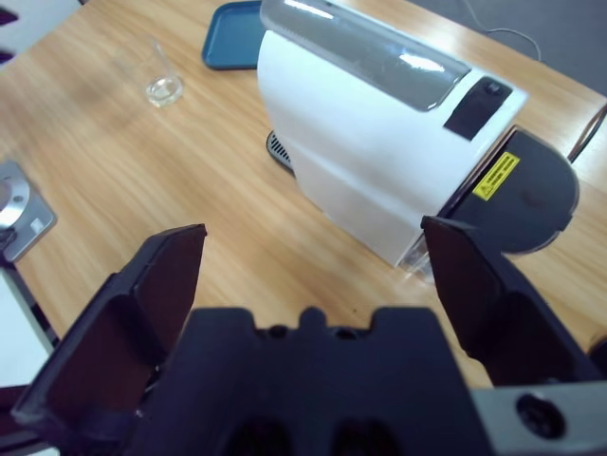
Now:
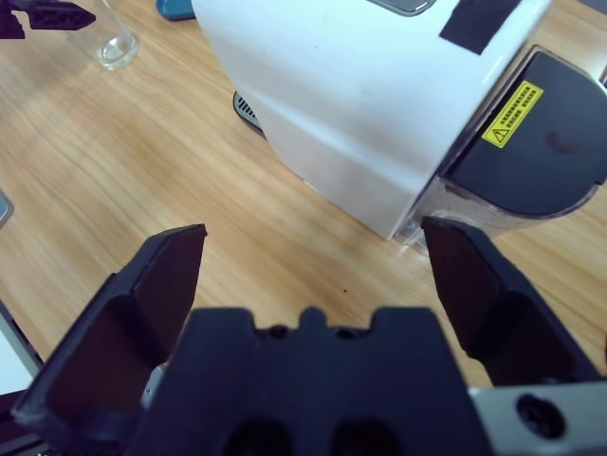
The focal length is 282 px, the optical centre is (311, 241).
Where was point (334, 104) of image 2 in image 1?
[363, 160]
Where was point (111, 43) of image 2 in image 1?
[159, 83]
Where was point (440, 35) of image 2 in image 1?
[443, 126]
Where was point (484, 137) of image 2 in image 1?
[474, 191]
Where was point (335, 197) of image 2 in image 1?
[350, 228]
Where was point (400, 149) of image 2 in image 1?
[412, 197]
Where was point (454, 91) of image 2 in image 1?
[453, 162]
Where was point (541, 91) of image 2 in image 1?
[518, 160]
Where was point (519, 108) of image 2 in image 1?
[501, 172]
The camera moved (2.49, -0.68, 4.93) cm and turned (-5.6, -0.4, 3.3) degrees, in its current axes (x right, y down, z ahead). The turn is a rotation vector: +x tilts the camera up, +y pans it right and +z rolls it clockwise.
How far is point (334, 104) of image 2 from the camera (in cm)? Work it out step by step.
Match in image 1: (363, 160)
Lens distortion: small
With the camera's turn undone = (363, 160) rotated by (5.6, 0.4, -3.3) degrees = (361, 126)
Parallax in x = 361 - 334 = 27 px
Pixels from centre = 361 - 311 = 50 px
Depth = (focal length * move right - pixels from centre * move ahead) / parallax = (282 * 2.49 - 50 * 4.93) / 27 = (702.18 - 246.5) / 27 = 455.68 / 27 = 16.9 cm
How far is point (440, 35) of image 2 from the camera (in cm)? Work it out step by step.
Match in image 1: (443, 126)
Lens distortion: small
With the camera's turn undone = (443, 126) rotated by (5.6, 0.4, -3.3) degrees = (444, 84)
Parallax in y = 84 - 35 = 49 px
Pixels from centre = 84 - 241 = -157 px
Depth = (focal length * move down - pixels from centre * move ahead) / parallax = (282 * (-0.68) - (-157) * 4.93) / 49 = (-191.76 - (-774.01)) / 49 = 582.25 / 49 = 11.9 cm
